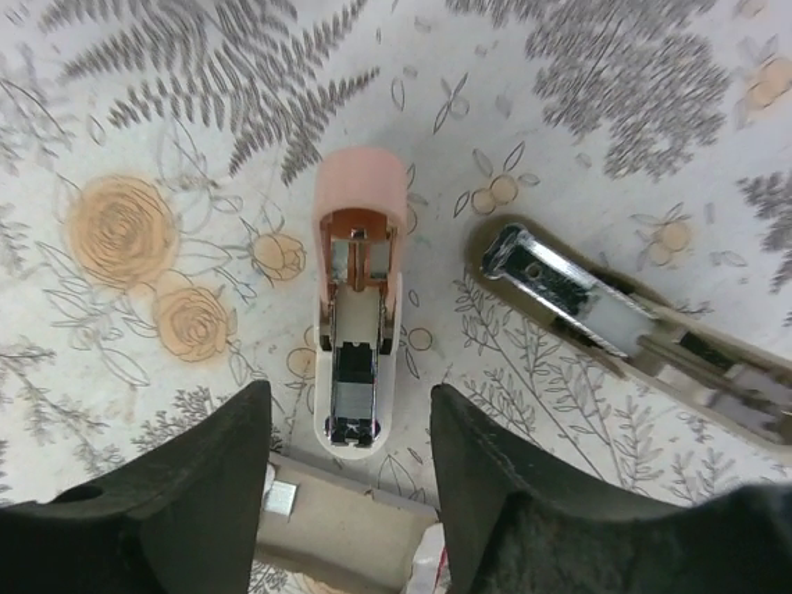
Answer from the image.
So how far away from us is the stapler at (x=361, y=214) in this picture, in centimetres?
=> That's 12.2cm.
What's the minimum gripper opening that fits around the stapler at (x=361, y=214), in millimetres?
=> Somewhere near 26mm.
